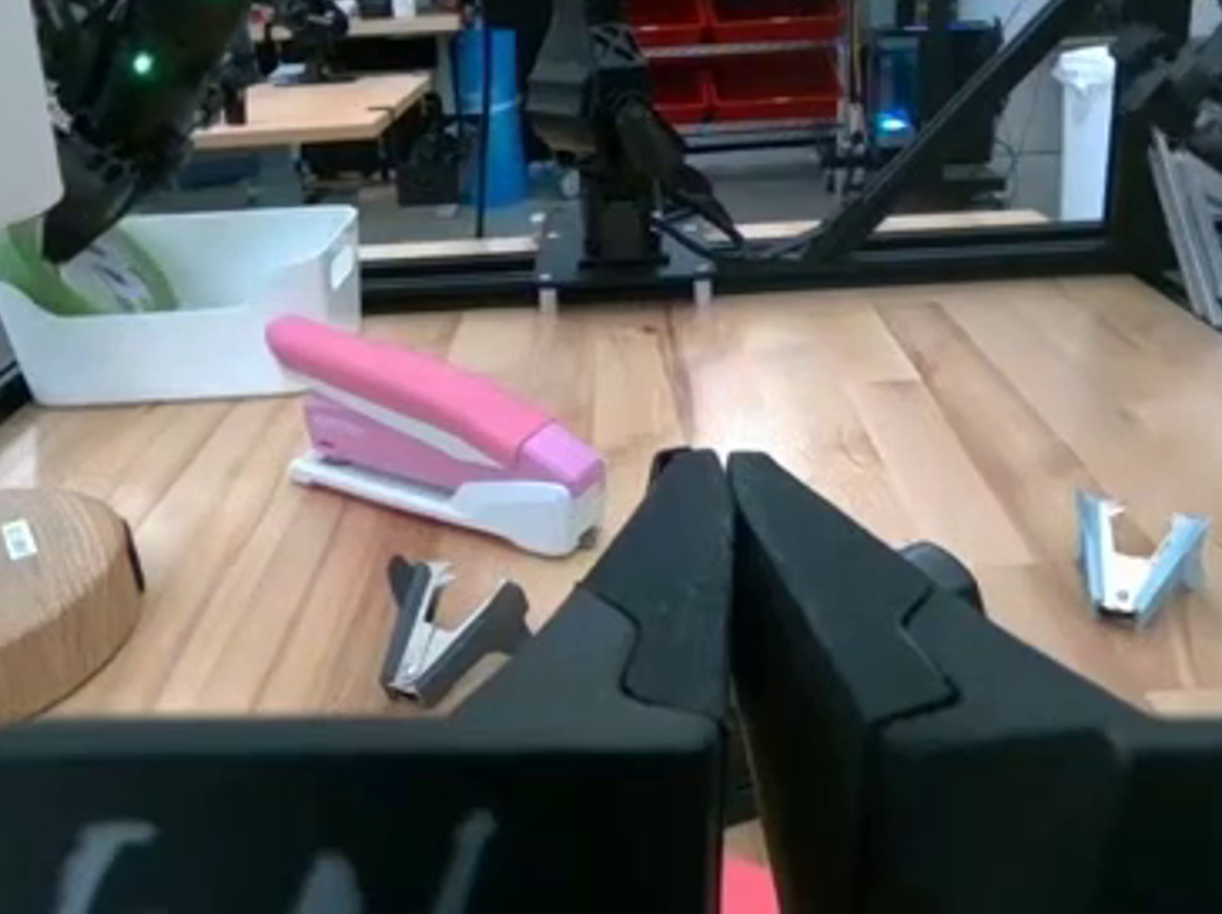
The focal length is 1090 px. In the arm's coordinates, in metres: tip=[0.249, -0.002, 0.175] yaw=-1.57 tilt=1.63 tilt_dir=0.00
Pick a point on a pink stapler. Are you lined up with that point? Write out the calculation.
Pink stapler: at (433, 443)
Spot straight below the gripper: below the picture
Gap right in the picture: about -0.104 m
Gap up in the picture: about 0.338 m
Picture right, in the arm's axes = (cos(yaw), sin(yaw)) = (cos(-1.57), sin(-1.57)) = (0.001, -1.000)
Picture up, in the arm's axes = (-sin(yaw), cos(yaw)) = (1.000, 0.001)
Move = gap right * picture right + gap up * picture up = -0.104 * (0.001, -1.000) + 0.338 * (1.000, 0.001) = (0.338, 0.104) m
Goal = tip + move = (0.249, -0.002) + (0.338, 0.104) = (0.587, 0.102) m
Length of the move = sqrt(0.338^2 + 0.104^2) = 0.354 m
Lined up (within 0.02 m)? 0.354 >= 0.02, so no
